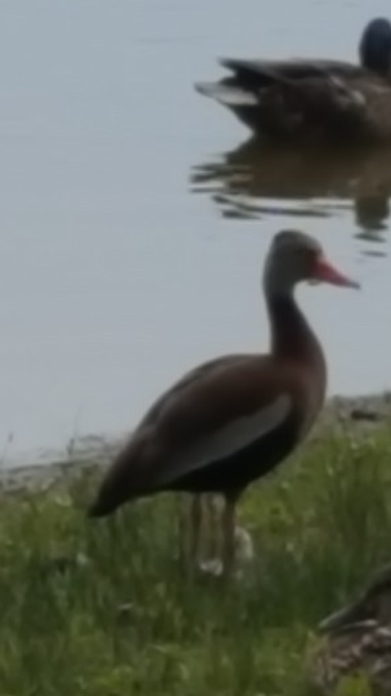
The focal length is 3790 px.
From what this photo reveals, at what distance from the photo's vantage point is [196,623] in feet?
26.4

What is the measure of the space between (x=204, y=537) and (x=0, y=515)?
3.61 feet

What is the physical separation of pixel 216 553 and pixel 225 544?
0.25m

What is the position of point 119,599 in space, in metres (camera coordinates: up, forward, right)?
(-0.55, 8.33, -0.17)

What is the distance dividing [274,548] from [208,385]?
494 millimetres

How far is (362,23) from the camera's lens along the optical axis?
20.3m

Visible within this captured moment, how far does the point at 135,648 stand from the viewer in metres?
7.86

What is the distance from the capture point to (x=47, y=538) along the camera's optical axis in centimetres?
933

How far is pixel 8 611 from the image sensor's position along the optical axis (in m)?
8.16

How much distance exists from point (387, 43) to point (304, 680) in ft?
35.8

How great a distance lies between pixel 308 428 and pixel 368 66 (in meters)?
9.37

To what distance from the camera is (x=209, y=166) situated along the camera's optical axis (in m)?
17.2

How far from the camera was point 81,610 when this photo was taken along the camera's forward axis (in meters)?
8.16

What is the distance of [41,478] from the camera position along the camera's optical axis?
37.4 feet

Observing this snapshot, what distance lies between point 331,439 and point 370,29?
720 centimetres

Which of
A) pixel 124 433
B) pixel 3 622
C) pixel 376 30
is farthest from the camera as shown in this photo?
pixel 376 30

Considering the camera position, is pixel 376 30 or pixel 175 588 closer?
pixel 175 588

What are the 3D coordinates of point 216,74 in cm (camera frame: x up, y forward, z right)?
(133, 1839, 10)

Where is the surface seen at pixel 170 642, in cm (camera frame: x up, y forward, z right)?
(-62, 798, -5)

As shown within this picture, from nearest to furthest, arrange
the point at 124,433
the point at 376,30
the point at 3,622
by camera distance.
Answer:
the point at 3,622 < the point at 124,433 < the point at 376,30

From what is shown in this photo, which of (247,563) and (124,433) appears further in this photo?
(124,433)

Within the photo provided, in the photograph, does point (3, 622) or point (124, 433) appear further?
point (124, 433)

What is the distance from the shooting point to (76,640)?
788 cm
